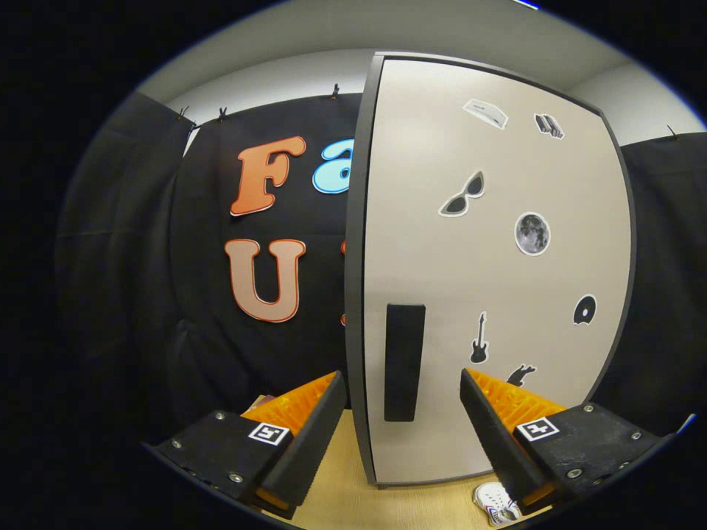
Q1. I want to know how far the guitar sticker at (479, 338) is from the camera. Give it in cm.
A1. Approx. 19.7 cm.

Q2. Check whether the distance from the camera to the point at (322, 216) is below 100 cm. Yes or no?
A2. Yes.

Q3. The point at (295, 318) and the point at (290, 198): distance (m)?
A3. Approx. 0.410 m.

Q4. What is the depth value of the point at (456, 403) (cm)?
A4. Approx. 20.9 cm.

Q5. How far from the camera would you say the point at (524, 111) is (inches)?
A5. Approx. 6.4 in.

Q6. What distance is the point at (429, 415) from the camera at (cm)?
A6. Approx. 21.7 cm.

